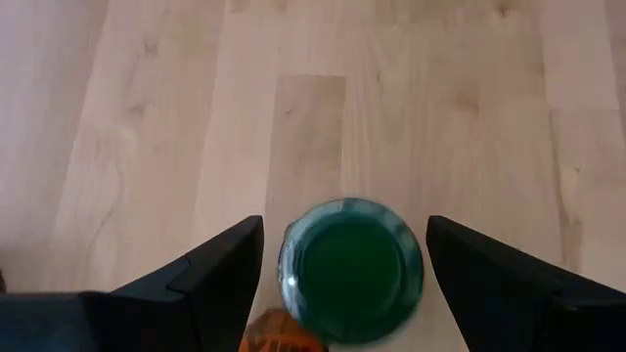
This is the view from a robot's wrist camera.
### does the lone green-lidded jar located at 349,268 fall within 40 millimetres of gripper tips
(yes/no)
Yes.

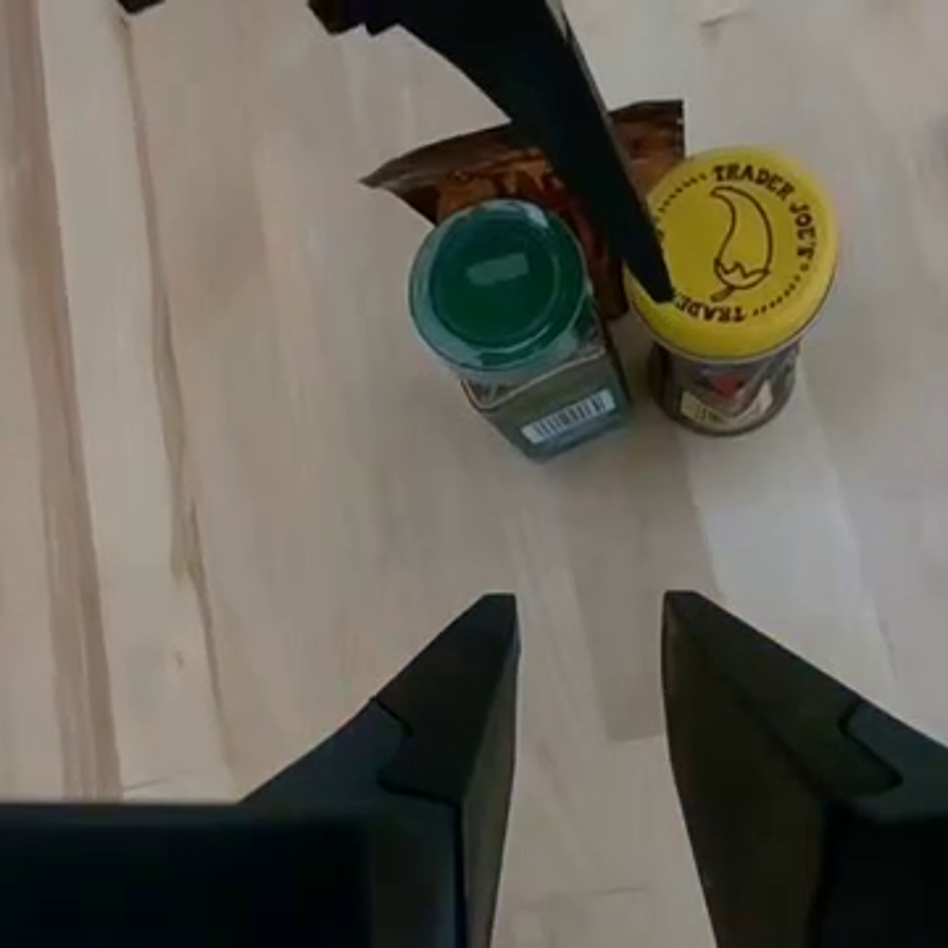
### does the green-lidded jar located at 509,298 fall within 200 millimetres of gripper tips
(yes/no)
Yes.

